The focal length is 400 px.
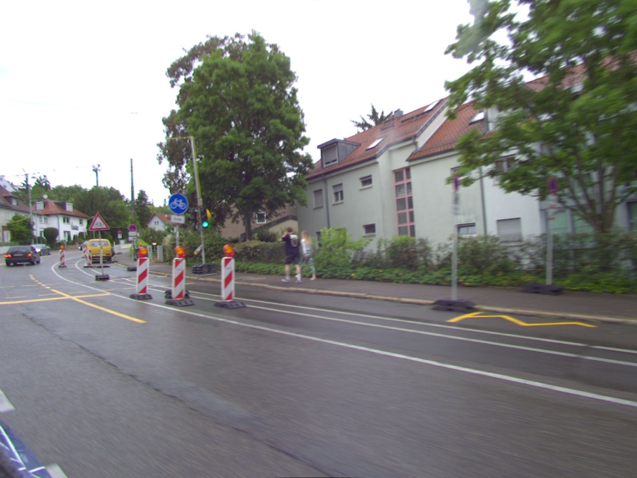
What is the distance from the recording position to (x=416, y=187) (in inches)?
808

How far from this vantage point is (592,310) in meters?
7.33

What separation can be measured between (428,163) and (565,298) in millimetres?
12517

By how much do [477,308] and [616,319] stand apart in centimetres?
233

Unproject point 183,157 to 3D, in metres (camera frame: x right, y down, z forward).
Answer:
(-8.15, -4.80, 23.97)

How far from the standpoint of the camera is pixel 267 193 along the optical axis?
1902cm

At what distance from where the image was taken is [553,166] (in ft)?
39.8

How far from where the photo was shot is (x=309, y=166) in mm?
20564

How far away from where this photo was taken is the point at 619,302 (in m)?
8.32

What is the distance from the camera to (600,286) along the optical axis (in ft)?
29.4

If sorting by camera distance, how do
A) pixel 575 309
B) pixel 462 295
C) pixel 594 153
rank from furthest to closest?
pixel 594 153
pixel 462 295
pixel 575 309

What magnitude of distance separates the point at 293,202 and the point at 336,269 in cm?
990

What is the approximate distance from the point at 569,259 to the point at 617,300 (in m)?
1.54

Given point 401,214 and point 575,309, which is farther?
point 401,214

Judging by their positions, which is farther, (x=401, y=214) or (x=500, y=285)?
(x=401, y=214)

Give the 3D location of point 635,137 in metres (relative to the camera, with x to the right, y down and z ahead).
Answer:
(7.31, -2.27, 9.13)

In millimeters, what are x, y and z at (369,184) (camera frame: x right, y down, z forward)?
(2917, -3023, 22706)

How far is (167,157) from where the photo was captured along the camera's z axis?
23695mm

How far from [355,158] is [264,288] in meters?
12.8

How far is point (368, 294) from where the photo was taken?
1046 cm

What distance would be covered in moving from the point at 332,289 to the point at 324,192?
14.4m

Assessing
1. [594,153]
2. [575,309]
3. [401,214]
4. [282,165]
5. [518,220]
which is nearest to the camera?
[575,309]
